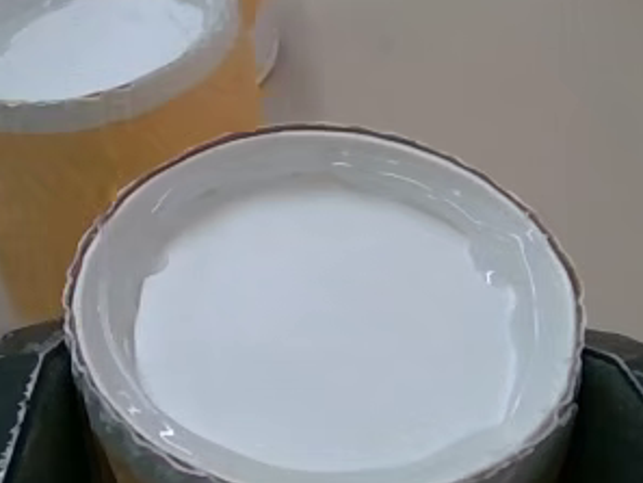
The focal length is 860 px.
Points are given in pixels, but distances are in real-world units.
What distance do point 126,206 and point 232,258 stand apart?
1.3 cm

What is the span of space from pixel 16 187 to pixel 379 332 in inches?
3.40

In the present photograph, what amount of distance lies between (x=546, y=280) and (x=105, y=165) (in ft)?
0.268

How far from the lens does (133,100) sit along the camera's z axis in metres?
0.138

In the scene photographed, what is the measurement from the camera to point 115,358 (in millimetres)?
79

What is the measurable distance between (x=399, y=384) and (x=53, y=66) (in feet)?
0.299

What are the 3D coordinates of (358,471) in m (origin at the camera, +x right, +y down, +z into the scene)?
(0.003, 0.019, 0.072)

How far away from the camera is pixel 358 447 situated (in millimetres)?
74

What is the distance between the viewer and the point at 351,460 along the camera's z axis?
73 mm

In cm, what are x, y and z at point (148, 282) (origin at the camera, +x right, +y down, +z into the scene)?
(-1.8, 0.4, 8.8)

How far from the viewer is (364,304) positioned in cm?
8.9

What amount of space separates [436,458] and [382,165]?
39 mm

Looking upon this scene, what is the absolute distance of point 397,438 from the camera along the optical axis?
0.075 m

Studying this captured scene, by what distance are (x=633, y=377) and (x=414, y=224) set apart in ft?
0.095

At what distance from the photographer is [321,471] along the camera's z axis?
0.072 meters

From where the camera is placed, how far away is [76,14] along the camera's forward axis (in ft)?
0.501

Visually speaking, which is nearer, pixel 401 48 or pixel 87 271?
pixel 87 271

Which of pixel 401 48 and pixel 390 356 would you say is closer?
pixel 390 356

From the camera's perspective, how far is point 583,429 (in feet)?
0.279

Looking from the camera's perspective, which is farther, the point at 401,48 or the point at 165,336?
the point at 401,48

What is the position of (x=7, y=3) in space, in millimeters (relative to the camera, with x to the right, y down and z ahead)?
(-58, -44, 155)
